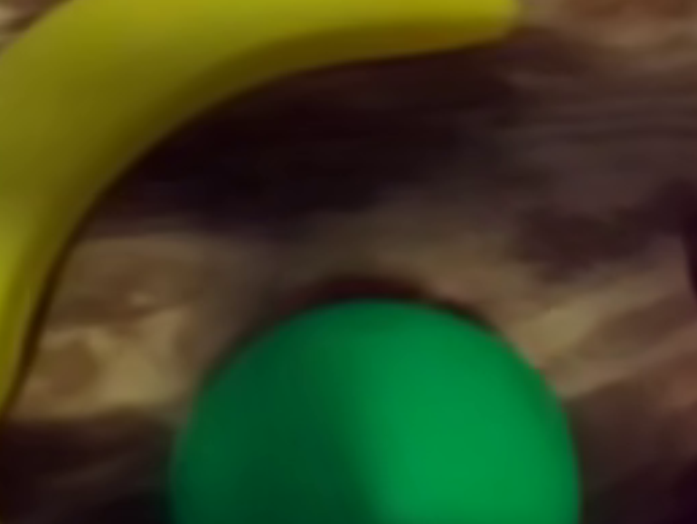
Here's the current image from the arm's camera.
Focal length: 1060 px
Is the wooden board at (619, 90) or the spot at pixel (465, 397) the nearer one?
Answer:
spot at pixel (465, 397)
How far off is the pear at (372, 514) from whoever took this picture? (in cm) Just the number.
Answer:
15.1
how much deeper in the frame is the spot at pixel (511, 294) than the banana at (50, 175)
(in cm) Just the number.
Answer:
3.1
